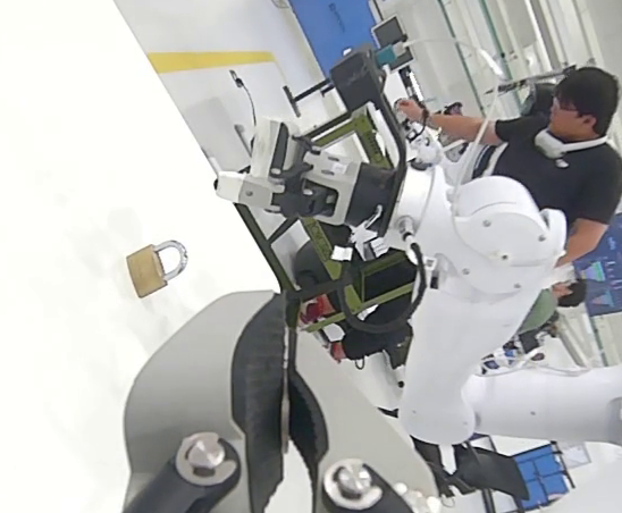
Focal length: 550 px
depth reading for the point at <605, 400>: 61.0 cm.
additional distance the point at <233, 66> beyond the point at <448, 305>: 327.8 cm.
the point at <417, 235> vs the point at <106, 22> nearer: The point at <417, 235>.
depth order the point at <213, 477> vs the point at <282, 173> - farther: The point at <282, 173>.
